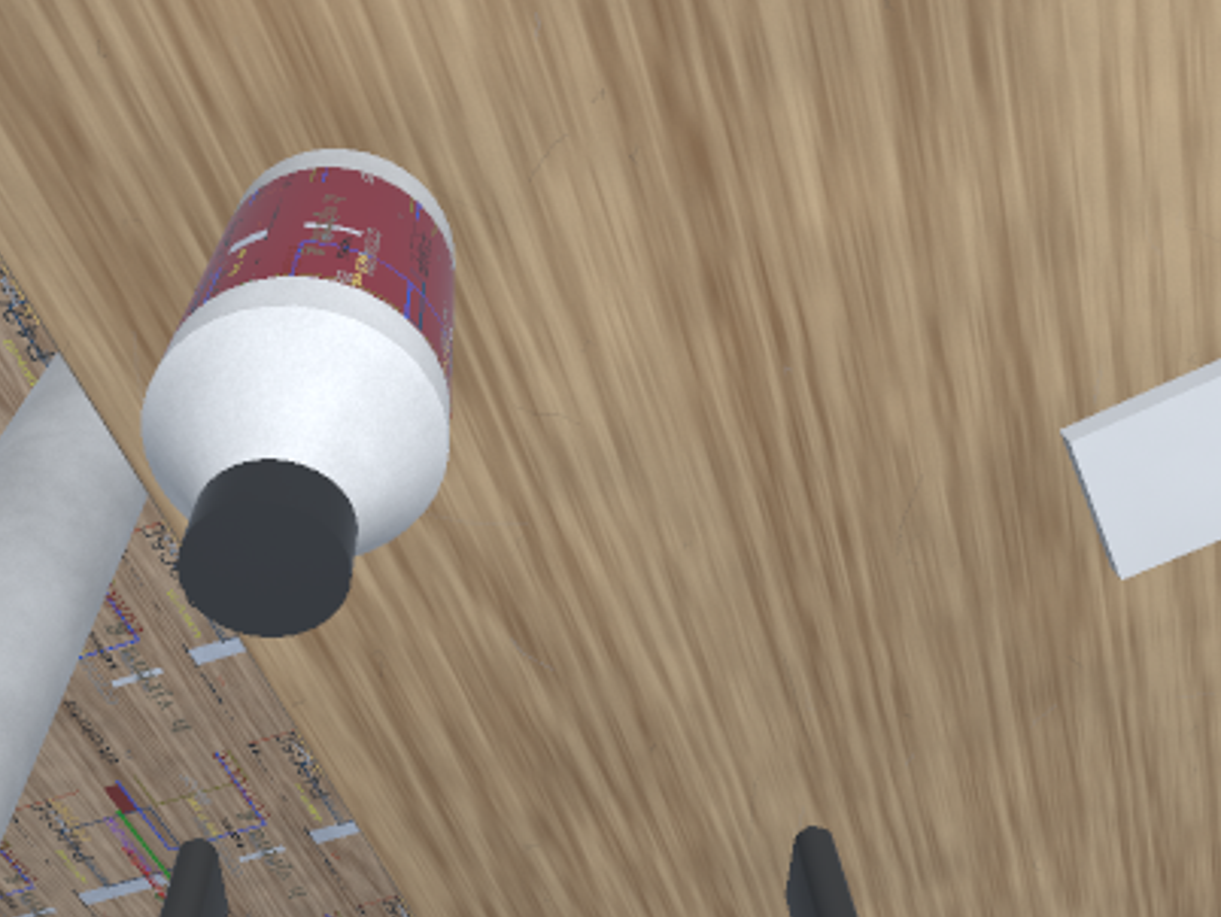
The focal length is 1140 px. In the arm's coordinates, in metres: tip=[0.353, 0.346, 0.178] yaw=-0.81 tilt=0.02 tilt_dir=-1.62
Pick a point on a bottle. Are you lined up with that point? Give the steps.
Bottle: at (305, 390)
Where the gripper would land: (487, 223)
Gap right in the image ≈ -0.035 m
Gap up in the image ≈ 0.011 m, ignoring height (the point only appears below the landing spot because of the viewpoint)
Image right, in the arm's axes = (cos(yaw), sin(yaw)) = (cos(-0.81), sin(-0.81)) = (0.689, -0.724)
Image up, in the arm's axes = (-sin(yaw), cos(yaw)) = (0.724, 0.689)
Move = gap right × image right + gap up × image up = -0.035 × (0.689, -0.724) + 0.011 × (0.724, 0.689) = (-0.016, 0.033) m
New position = tip + move = (0.353, 0.346) + (-0.016, 0.033) = (0.337, 0.379) m
Distance to move = √((-0.016)² + 0.033²) = 0.037 m
Lined up (within 0.02 m)? 0.037 ≥ 0.02, so no
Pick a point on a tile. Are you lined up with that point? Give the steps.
Tile: at (1192, 460)
Where the gripper would land: (487, 223)
Gap right in the image ≈ 0.216 m
Gap up in the image ≈ -0.079 m
Image right, in the arm's axes = (cos(yaw), sin(yaw)) = (cos(-0.81), sin(-0.81)) = (0.689, -0.724)
Image up, in the arm's axes = (-sin(yaw), cos(yaw)) = (0.724, 0.689)
Move = gap right × image right + gap up × image up = 0.216 × (0.689, -0.724) + (-0.079) × (0.724, 0.689) = (0.092, -0.211) m
New position = tip + move = (0.353, 0.346) + (0.092, -0.211) = (0.445, 0.135) m
Distance to move = √(0.092² + (-0.211)²) = 0.230 m
Lined up (within 0.02 m)? 0.230 ≥ 0.02, so no
